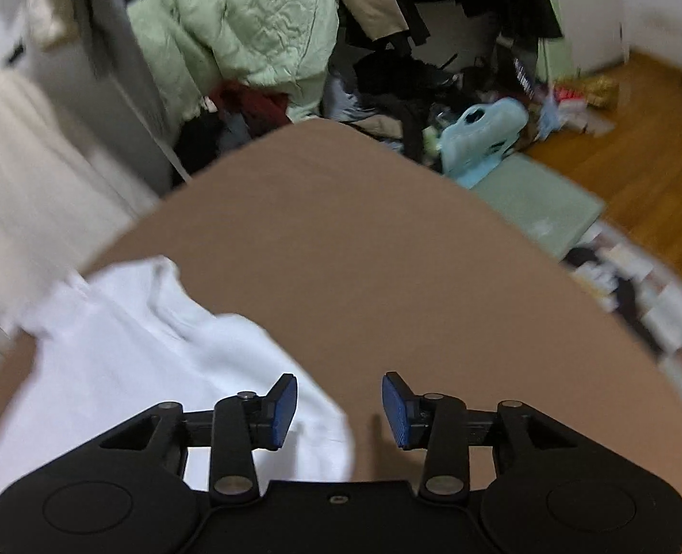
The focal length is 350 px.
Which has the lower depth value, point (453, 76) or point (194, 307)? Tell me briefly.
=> Point (194, 307), I think.
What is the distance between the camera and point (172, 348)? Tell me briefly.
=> Somewhere near 0.294 metres.
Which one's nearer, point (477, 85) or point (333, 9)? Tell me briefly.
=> Looks like point (333, 9).
